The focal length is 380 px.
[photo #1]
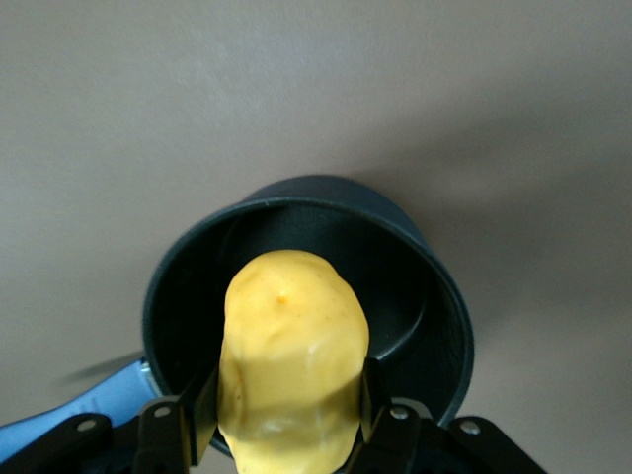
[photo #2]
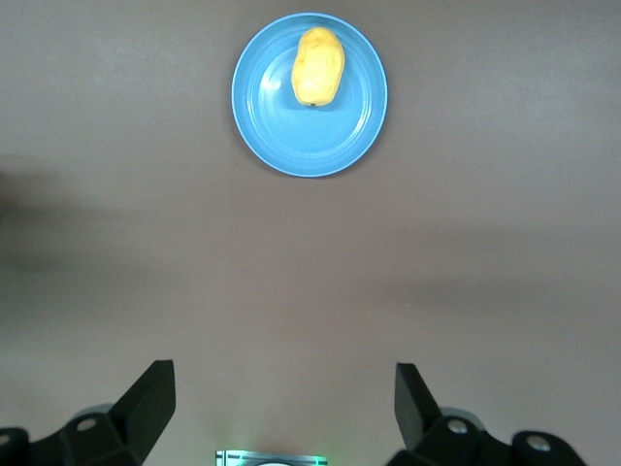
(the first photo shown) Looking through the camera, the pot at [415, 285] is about 266 mm away.
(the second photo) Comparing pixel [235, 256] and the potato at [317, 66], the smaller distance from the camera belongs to the potato at [317, 66].
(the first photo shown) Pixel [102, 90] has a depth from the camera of 250 mm.
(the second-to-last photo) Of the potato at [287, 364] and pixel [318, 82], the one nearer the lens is the potato at [287, 364].
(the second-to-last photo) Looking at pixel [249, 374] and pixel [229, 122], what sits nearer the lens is pixel [249, 374].
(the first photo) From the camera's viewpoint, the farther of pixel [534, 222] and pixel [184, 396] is pixel [534, 222].
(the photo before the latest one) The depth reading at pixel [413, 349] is 262 mm.
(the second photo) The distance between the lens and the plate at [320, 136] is 506 mm.
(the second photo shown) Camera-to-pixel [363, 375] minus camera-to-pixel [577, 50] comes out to 127 mm.
